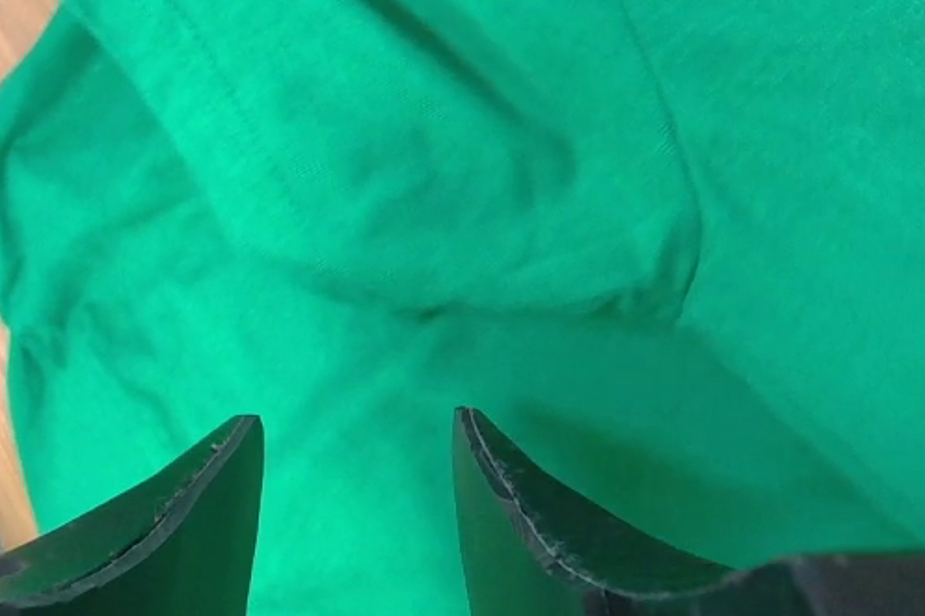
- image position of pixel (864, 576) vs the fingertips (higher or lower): lower
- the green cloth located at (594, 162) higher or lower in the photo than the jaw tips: higher
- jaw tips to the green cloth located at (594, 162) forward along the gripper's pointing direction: 2.8 cm
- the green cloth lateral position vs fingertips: 4.4 cm right
